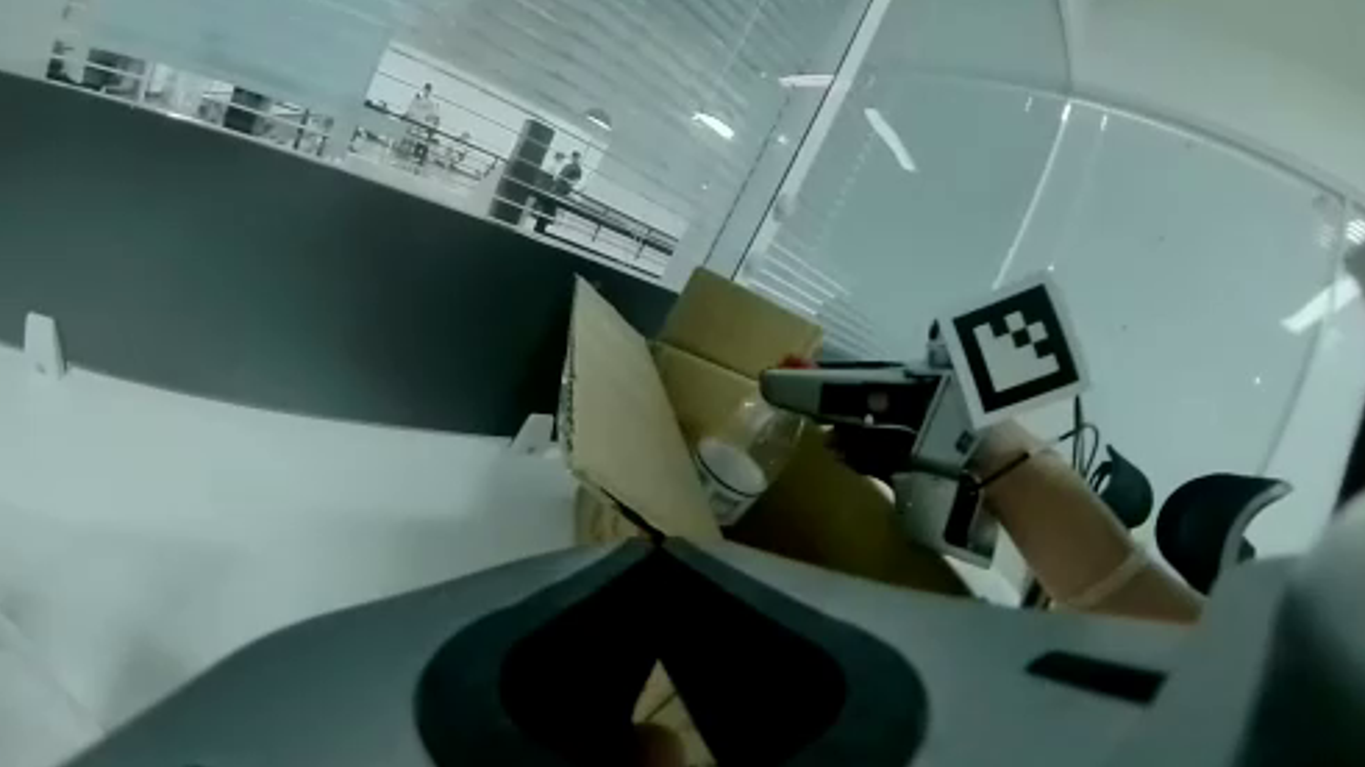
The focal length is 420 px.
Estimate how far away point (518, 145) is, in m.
0.413
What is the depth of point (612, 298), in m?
0.474
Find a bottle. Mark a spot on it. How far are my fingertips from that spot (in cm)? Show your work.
Where the fingertips would meet: at (680, 519), depth ≈ 11.0 cm
Bottle: at (740, 457), depth ≈ 29.3 cm
Forward = object depth - fingertip depth = 29.3 - 11.0 = 18.3 cm
Right of the fingertips ≈ 5.7 cm
Down from the fingertips ≈ 4.1 cm
Straight-line distance = sqrt(forward^2 + right^2 + down^2) = sqrt(18.3^2 + 5.7^2 + 4.1^2) = 19.6 cm
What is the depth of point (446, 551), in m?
0.317
